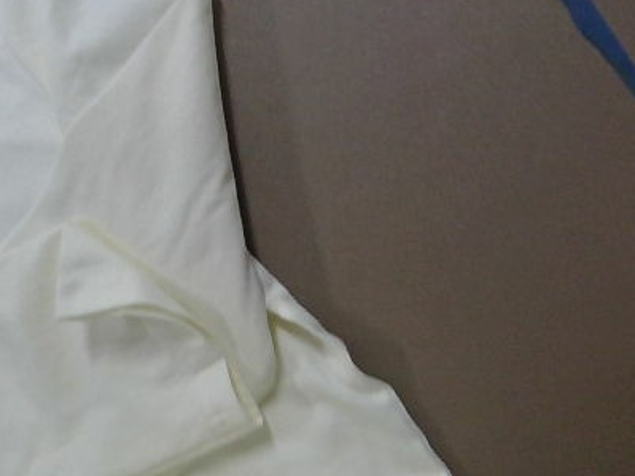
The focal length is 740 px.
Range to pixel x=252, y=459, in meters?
0.320
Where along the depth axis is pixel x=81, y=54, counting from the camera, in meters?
0.349
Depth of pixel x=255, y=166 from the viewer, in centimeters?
33.0
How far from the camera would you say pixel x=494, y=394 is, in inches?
12.0
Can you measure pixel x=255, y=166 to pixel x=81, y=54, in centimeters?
10.5
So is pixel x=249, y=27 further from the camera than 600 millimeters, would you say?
no
